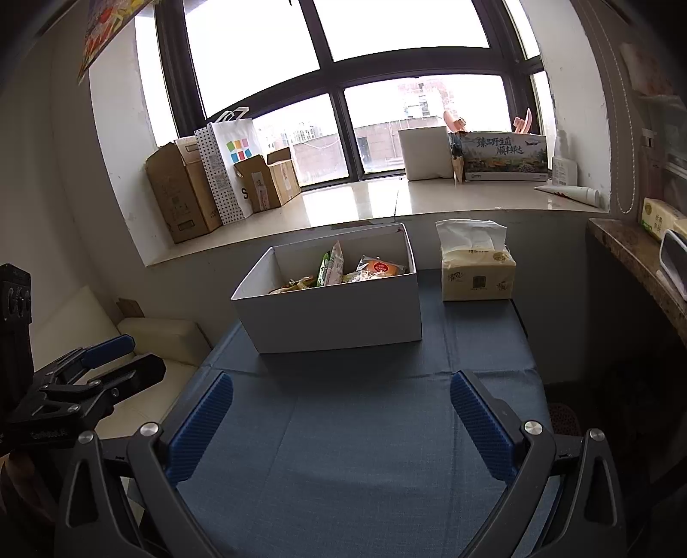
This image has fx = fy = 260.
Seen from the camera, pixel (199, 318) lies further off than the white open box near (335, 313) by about 0.503m.
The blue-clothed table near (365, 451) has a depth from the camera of 0.268m.
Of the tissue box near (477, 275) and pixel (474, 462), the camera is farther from the tissue box near (477, 275).
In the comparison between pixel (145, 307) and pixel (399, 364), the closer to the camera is pixel (399, 364).
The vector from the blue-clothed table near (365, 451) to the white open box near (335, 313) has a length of 0.195m.
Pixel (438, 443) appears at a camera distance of 0.251m.
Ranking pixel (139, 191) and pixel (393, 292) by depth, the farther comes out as pixel (139, 191).
